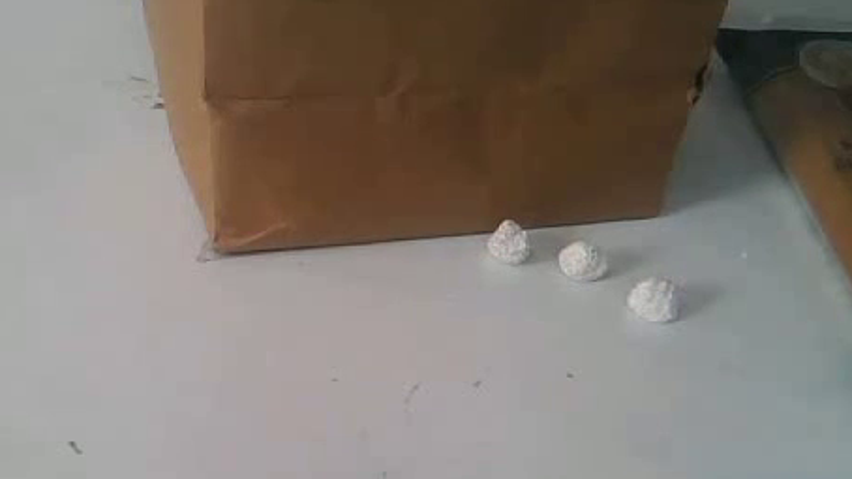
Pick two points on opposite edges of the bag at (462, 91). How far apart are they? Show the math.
True size ~ 23.2 cm
Endpoints: (162, 91), (691, 91)
Apparent size = 691 - 162 = 529 px
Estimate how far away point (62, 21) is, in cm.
60.4
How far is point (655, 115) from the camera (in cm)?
39.8
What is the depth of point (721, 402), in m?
0.35
